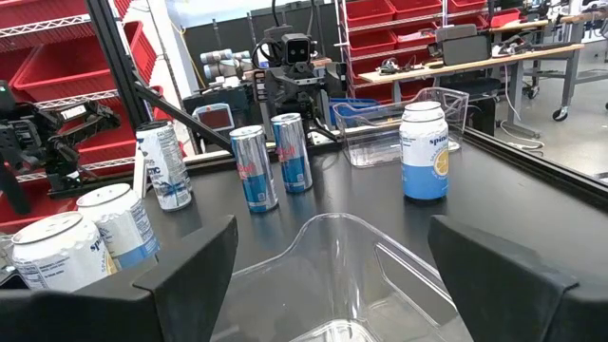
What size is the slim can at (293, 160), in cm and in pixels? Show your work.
Real size ≈ 14.4 cm
Edge pixels: (286, 114), (298, 192)
Apparent size = √((298 − 286)² + (192 − 114)²) = 79 px
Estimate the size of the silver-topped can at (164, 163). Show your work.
Real size ≈ 17.0 cm
Edge pixels: (150, 122), (179, 208)
Apparent size = √((179 − 150)² + (208 − 122)²) = 91 px
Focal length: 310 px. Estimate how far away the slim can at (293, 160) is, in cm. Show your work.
Distance = focal length × real size ÷ apparent size = 310 × 14.4 ÷ 79 = 56.5 cm
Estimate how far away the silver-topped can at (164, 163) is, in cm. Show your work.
Distance = focal length × real size ÷ apparent size = 310 × 17.0 ÷ 91 = 57.9 cm
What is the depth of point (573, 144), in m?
2.127
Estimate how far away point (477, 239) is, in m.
0.083
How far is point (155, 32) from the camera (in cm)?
190.0
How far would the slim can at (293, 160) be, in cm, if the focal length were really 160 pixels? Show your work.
Distance = focal length × real size ÷ apparent size = 160 × 14.4 ÷ 79 = 29.2 cm
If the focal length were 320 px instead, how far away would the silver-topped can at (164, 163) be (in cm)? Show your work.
Distance = focal length × real size ÷ apparent size = 320 × 17.0 ÷ 91 = 59.8 cm
